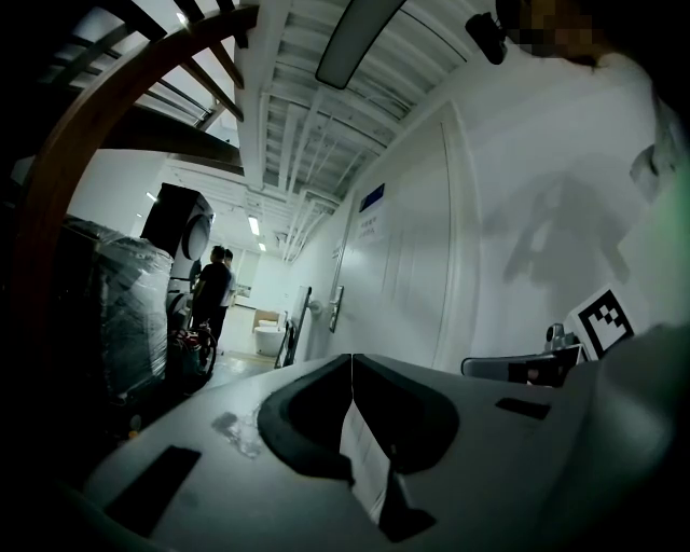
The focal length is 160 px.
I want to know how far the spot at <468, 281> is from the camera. ~39.0 cm.
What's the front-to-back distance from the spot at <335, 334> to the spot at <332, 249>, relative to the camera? ~68.0 cm.
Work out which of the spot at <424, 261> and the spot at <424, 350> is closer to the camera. The spot at <424, 350>.
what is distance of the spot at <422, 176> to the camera ~66.2 cm.
